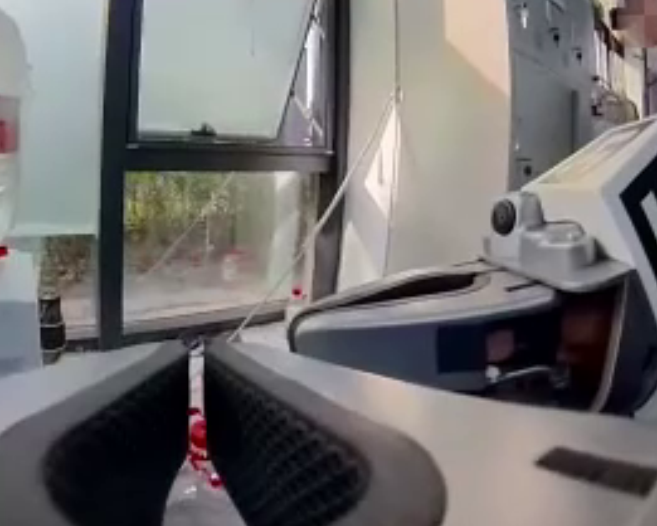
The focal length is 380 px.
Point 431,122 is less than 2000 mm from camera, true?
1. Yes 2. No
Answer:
1
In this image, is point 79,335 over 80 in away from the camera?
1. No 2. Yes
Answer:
1
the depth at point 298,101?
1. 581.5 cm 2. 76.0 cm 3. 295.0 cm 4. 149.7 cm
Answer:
4
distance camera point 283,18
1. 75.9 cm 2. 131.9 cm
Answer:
2
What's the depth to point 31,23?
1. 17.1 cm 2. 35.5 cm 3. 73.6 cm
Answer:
3
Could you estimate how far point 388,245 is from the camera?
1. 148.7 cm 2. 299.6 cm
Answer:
1
